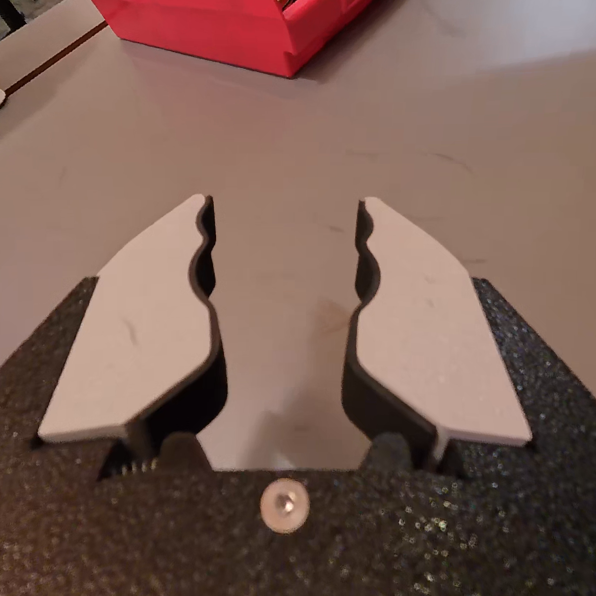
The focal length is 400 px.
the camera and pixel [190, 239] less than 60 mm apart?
no
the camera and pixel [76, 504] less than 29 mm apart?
no
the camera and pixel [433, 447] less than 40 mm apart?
no
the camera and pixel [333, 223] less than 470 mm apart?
yes
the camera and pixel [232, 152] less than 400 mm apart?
yes
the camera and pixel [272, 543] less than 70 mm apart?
yes
